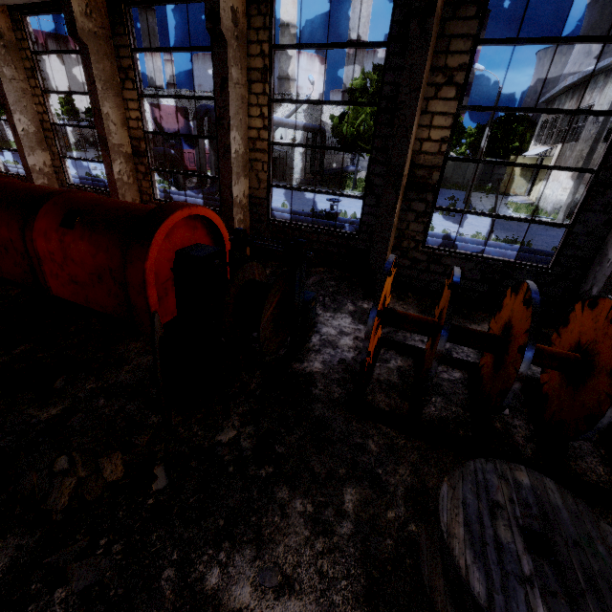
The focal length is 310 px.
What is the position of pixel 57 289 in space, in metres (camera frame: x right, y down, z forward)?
(-5.47, -0.37, 6.75)

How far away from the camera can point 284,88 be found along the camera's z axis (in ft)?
153

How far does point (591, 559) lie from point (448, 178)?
47981mm

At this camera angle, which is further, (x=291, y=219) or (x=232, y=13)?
(x=291, y=219)

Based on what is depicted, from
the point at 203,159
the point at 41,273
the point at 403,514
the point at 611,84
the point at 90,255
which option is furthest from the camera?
the point at 611,84

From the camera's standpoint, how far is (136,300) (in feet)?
18.0

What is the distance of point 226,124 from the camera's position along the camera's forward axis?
7684 millimetres

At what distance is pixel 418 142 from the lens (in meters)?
6.93

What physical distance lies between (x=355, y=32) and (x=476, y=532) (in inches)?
4148

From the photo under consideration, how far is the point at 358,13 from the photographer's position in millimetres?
76812

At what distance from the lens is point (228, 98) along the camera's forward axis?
7.40 meters

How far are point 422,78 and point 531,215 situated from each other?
967 inches

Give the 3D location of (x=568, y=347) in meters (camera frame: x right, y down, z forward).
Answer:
(3.82, 0.61, 4.46)

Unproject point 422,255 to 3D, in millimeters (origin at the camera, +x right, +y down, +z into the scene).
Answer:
(2999, -1296, 7898)

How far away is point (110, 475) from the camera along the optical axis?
345 cm

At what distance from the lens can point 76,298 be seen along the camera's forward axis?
662 centimetres

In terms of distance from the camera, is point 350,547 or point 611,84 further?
point 611,84

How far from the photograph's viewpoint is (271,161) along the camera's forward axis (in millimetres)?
8484

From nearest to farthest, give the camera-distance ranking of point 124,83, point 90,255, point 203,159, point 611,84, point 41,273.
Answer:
point 90,255 < point 41,273 < point 124,83 < point 203,159 < point 611,84

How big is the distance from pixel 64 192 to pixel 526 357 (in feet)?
29.2

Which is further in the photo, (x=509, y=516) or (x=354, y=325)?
(x=354, y=325)

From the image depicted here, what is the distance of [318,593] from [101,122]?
39.5ft

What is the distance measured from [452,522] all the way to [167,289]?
5716 millimetres
